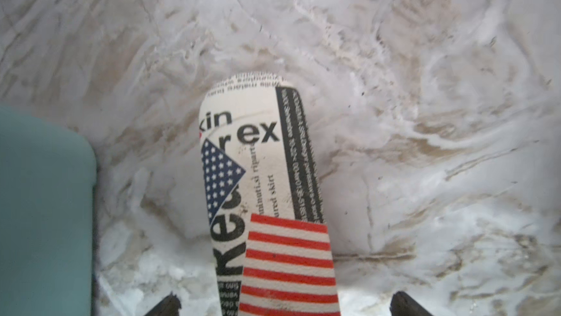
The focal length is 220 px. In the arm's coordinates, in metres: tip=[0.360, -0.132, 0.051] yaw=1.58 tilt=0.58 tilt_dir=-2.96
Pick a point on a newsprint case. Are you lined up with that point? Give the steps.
Newsprint case: at (263, 189)
Going straight down, the gripper lands at: (285, 300)
Error right in the image: about -0.012 m
Error up in the image: about 0.048 m
Image right, in the arm's axes = (cos(yaw), sin(yaw)) = (cos(1.58), sin(1.58)) = (-0.009, 1.000)
Image up, in the arm's axes = (-sin(yaw), cos(yaw)) = (-1.000, -0.009)
Move = error right * image right + error up * image up = -0.012 * (-0.009, 1.000) + 0.048 * (-1.000, -0.009) = (-0.048, -0.012) m
Target = tip + move = (0.360, -0.132) + (-0.048, -0.012) = (0.312, -0.144) m
Length of the move = sqrt((-0.048)^2 + (-0.012)^2) = 0.049 m
Lined up (within 0.02 m)? 0.049 >= 0.02, so no
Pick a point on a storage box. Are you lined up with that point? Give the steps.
Storage box: at (29, 233)
Going straight down, the gripper lands at: (285, 300)
Error right in the image: about -0.129 m
Error up in the image: about 0.028 m
Image right, in the arm's axes = (cos(yaw), sin(yaw)) = (cos(1.58), sin(1.58)) = (-0.009, 1.000)
Image up, in the arm's axes = (-sin(yaw), cos(yaw)) = (-1.000, -0.009)
Move = error right * image right + error up * image up = -0.129 * (-0.009, 1.000) + 0.028 * (-1.000, -0.009) = (-0.027, -0.129) m
Target = tip + move = (0.360, -0.132) + (-0.027, -0.129) = (0.333, -0.261) m
Length of the move = sqrt((-0.027)^2 + (-0.129)^2) = 0.132 m
Lined up (within 0.02 m)? 0.132 >= 0.02, so no
